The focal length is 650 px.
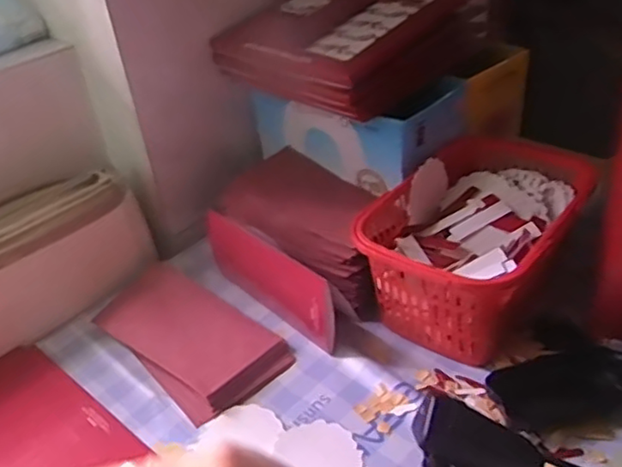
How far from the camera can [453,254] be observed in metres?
0.577

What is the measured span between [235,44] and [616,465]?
51.5cm

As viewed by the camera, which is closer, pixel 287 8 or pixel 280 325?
pixel 280 325

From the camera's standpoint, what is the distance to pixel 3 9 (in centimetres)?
67.0

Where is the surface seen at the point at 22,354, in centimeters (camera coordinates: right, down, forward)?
(-27.8, 11.7, 62.1)

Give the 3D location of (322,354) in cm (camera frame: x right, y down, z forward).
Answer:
(1.0, 10.8, 58.2)

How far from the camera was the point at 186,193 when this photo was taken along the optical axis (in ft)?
2.404

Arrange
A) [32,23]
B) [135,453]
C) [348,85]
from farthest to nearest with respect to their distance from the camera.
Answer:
[32,23]
[348,85]
[135,453]

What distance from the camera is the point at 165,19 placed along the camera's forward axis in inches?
25.35

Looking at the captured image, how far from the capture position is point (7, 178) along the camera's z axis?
2.847 ft

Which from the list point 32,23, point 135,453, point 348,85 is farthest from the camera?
point 32,23

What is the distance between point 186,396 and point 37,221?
22.8cm

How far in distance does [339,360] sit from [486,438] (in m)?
0.225

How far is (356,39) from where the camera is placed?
61.7 centimetres

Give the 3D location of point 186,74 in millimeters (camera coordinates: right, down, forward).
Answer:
(-131, -168, 681)

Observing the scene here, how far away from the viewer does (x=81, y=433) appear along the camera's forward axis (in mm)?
533

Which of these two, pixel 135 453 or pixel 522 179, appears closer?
pixel 135 453

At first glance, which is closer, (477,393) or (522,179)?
(477,393)

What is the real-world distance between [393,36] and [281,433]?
385mm

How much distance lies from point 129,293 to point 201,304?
78mm

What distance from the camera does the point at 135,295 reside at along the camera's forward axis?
65.0 centimetres

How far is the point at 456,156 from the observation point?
2.148 ft

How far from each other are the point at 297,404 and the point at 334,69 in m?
0.295
